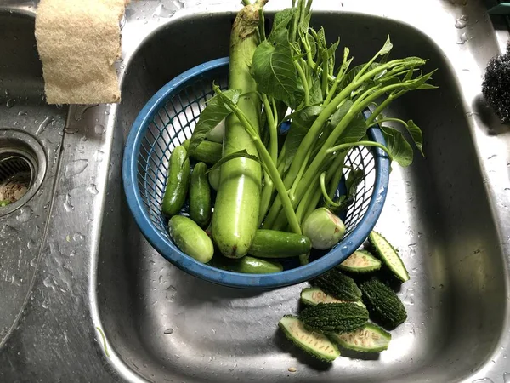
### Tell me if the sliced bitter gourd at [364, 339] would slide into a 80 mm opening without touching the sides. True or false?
True.

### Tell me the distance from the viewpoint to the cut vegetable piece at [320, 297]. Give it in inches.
27.4 in.

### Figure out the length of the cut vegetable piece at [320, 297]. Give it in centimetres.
8.0 cm.

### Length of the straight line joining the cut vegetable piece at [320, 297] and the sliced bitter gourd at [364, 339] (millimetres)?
72 mm.

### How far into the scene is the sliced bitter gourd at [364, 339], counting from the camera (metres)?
0.680 m.

